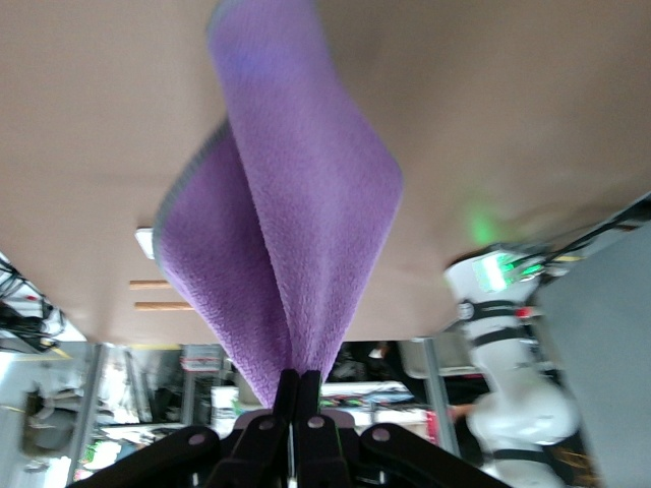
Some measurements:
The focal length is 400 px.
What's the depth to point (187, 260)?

18.8 cm

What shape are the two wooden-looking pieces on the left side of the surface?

They are thin, straight sticks.

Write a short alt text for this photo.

A black gripper holds a purple cloth above a tan surface, with a white robot arm off to the right.

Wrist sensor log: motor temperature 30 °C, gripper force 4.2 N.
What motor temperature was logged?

30 °C

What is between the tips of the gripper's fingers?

A corner of the purple cloth is pinched between the fingertips.

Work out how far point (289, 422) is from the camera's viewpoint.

12.3 cm

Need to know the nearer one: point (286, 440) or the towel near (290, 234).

Point (286, 440)

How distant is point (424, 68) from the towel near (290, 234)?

37.6 cm

